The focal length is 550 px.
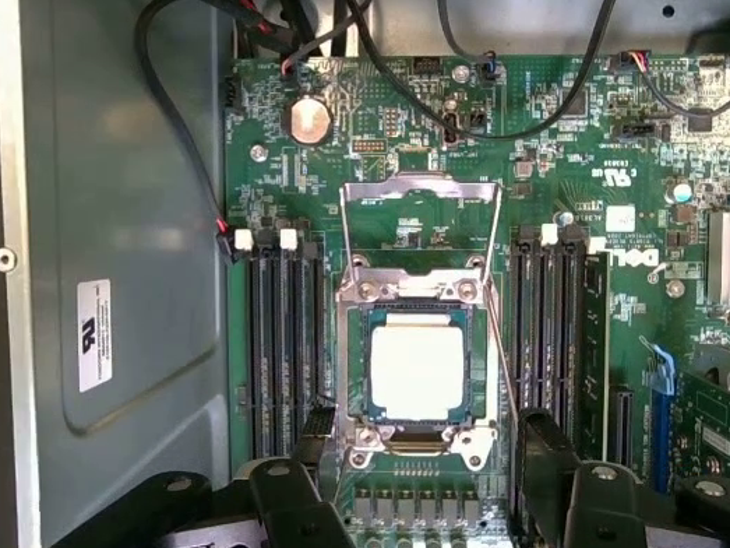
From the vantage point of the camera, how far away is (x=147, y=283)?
0.624 feet

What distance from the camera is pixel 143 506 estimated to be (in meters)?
0.092

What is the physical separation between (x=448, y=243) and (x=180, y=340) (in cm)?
12.5

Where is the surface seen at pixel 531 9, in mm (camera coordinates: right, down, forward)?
(81, -128, 259)

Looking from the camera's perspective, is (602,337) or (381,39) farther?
(381,39)

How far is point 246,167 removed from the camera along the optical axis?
0.261 m

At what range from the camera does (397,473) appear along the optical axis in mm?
268

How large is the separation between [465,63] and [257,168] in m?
0.109

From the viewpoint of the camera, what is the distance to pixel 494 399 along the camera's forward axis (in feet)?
0.852

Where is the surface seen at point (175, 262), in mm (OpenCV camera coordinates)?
(-73, -5, 214)

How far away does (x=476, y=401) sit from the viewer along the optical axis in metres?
0.260

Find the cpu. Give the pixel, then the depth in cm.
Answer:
[418, 371], 25.5 cm

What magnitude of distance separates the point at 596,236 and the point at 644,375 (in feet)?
0.229

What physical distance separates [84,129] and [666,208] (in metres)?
0.238

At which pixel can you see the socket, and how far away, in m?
(359, 290), 0.255 m

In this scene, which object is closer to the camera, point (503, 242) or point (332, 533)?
point (332, 533)

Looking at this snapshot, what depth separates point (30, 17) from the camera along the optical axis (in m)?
0.128

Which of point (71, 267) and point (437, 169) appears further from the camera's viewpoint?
point (437, 169)

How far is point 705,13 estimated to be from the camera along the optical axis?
0.253 metres
